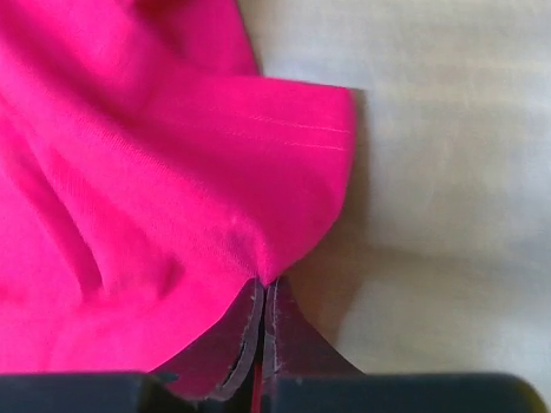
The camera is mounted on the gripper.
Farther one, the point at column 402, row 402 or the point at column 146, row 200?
The point at column 146, row 200.
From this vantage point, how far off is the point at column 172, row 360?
About 84 mm.
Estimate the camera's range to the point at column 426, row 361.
About 179 mm.
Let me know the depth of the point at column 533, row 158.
About 153 mm.
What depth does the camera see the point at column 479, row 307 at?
About 168 mm.
